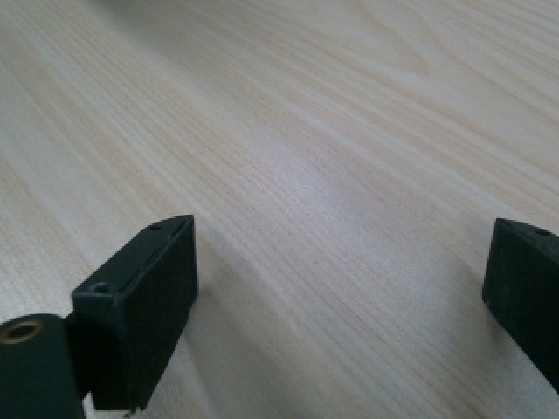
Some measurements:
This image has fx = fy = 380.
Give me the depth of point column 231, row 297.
approx. 10.6 cm

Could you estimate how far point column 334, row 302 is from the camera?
approx. 10.3 cm

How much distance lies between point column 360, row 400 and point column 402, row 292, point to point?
approx. 3.0 cm

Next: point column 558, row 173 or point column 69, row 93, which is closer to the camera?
point column 558, row 173

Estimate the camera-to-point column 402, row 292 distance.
approx. 10.3 cm

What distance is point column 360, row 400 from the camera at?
approx. 9.1 cm

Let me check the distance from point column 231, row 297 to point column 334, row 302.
approx. 2.8 cm

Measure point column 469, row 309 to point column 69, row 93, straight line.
approx. 15.6 cm

